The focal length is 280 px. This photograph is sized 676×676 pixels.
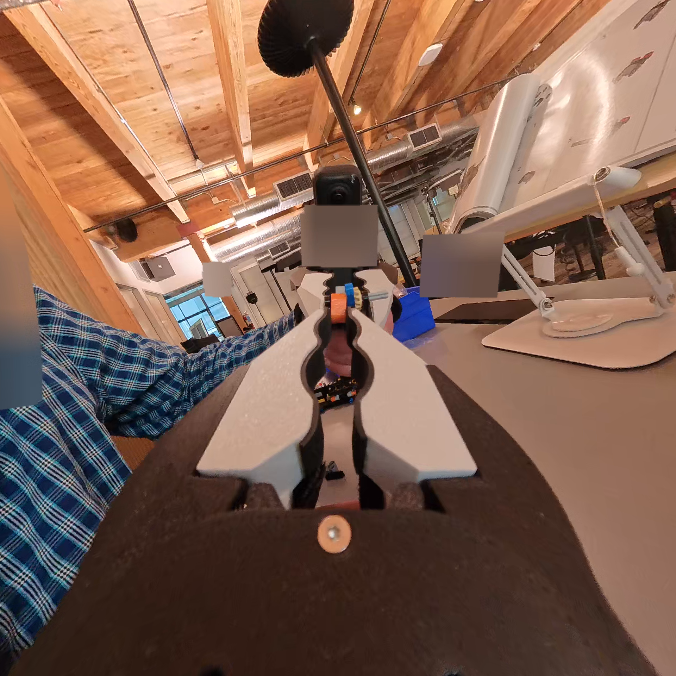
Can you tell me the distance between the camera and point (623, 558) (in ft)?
0.483

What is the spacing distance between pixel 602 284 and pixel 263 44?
4.665 feet

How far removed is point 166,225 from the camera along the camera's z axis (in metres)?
4.929

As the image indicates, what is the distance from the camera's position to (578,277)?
2.651 metres

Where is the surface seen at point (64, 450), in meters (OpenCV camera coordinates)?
(-0.241, 0.099, 0.250)

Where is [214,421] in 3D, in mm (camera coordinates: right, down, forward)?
(-32, 22, 75)

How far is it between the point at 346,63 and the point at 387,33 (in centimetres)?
95.7

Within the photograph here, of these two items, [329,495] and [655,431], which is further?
[329,495]

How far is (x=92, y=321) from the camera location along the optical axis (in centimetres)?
37.5

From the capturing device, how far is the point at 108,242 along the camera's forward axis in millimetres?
4485

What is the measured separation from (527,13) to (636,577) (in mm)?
7001

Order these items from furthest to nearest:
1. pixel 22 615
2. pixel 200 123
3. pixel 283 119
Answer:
pixel 283 119, pixel 200 123, pixel 22 615

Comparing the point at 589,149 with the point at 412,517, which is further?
the point at 589,149

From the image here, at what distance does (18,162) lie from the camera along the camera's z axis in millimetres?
679

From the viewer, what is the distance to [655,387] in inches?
9.35

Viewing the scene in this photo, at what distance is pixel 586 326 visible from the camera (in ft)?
1.153

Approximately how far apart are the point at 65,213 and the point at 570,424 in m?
1.150
